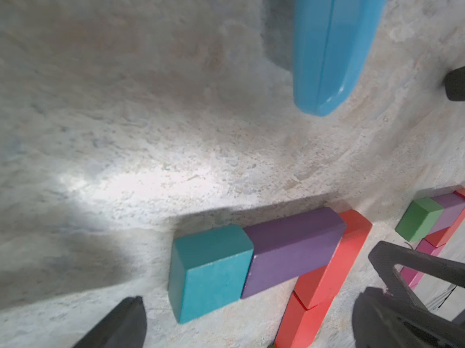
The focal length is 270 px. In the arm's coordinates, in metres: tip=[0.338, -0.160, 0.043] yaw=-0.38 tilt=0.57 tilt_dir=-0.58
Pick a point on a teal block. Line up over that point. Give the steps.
Teal block: pixel (209, 269)
Where the gripper would land: (232, 273)
Error right in the picture ≈ -0.009 m
Error up in the picture ≈ 0.010 m
Picture right, in the arm's axes = (cos(yaw), sin(yaw)) = (cos(-0.38), sin(-0.38)) = (0.929, -0.371)
Picture up, in the arm's axes = (-sin(yaw), cos(yaw)) = (0.371, 0.929)
Move = error right × picture right + error up × picture up = -0.009 × (0.929, -0.371) + 0.010 × (0.371, 0.929) = (-0.005, 0.013) m
New position = tip + move = (0.338, -0.160) + (-0.005, 0.013) = (0.333, -0.147) m
Length of the move = √((-0.005)² + 0.013²) = 0.014 m
Lined up already (within 0.02 m)? 0.014 < 0.02, so yes
